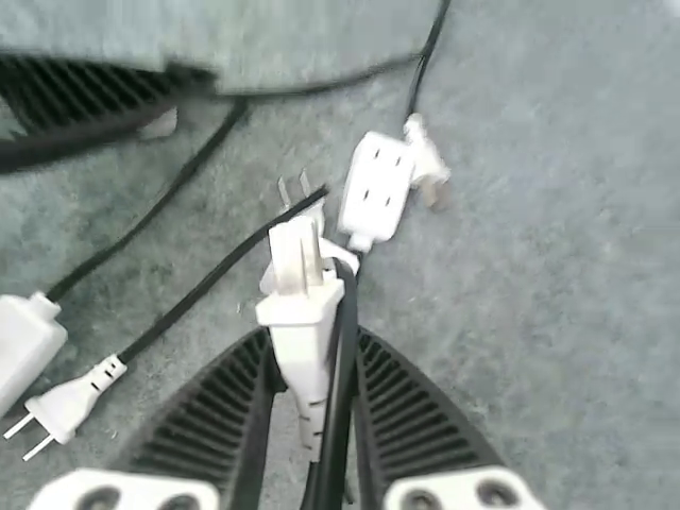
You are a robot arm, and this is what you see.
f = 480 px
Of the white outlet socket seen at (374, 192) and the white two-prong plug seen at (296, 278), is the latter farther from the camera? nope
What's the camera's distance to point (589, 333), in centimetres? Point (589, 333) sits about 27.8cm away.
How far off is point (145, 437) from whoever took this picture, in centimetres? Approximately 8.4cm.
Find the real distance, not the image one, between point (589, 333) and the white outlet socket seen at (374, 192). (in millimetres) Around 151mm, point to point.
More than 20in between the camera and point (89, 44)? nope
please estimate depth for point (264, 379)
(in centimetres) Looks like 10.6cm.
